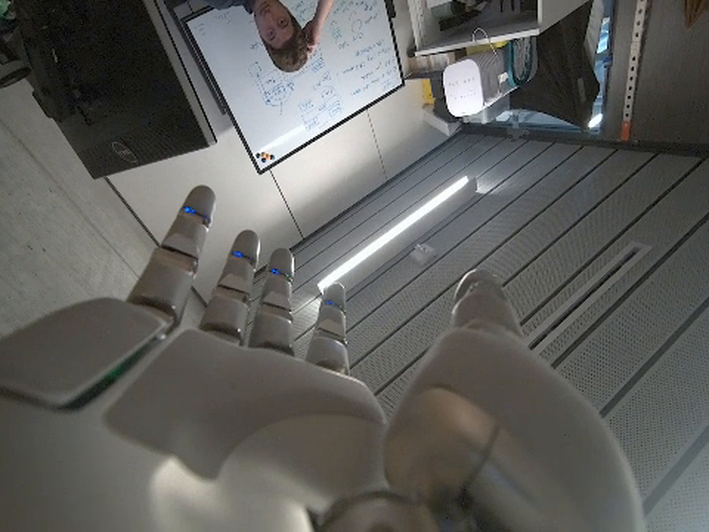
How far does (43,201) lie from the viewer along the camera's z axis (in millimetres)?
996

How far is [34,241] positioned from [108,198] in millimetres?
1007

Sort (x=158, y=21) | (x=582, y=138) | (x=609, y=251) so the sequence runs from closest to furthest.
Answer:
(x=158, y=21), (x=609, y=251), (x=582, y=138)

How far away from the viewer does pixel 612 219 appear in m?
1.738

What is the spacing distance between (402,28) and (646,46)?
1369 mm

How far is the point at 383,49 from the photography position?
213.0 centimetres

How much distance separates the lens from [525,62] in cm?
212.4

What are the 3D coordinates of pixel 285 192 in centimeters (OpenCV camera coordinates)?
(-51.0, -49.4, 239.2)

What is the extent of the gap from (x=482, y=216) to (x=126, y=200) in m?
2.193

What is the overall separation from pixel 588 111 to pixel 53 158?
2893 mm

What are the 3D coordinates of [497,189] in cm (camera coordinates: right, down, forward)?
(94.2, -46.5, 224.1)

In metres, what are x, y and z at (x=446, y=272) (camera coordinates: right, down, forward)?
(0.506, 0.036, 1.838)

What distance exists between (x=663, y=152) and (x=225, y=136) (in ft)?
8.472

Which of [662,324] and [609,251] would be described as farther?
[609,251]

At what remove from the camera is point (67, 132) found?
902 mm

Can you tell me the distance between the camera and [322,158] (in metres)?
2.447

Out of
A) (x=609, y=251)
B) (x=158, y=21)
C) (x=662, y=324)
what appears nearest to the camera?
(x=158, y=21)

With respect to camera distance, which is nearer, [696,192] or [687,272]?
[687,272]

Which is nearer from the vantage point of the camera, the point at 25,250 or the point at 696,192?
the point at 25,250

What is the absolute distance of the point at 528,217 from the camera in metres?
1.954

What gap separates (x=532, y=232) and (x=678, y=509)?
1.210m

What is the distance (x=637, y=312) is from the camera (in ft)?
4.452

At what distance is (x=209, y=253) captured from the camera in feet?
7.499
